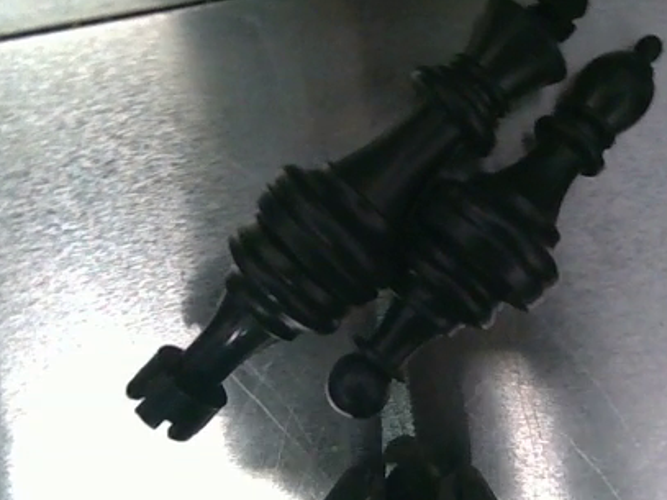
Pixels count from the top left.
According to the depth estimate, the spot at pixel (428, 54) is 9 cm from the camera.
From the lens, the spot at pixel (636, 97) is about 8 cm away.
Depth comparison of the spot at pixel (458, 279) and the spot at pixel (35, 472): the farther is the spot at pixel (35, 472).
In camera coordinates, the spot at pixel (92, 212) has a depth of 10 cm.
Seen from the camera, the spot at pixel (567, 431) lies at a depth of 9 cm.
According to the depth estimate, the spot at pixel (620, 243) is 9 cm from the camera.
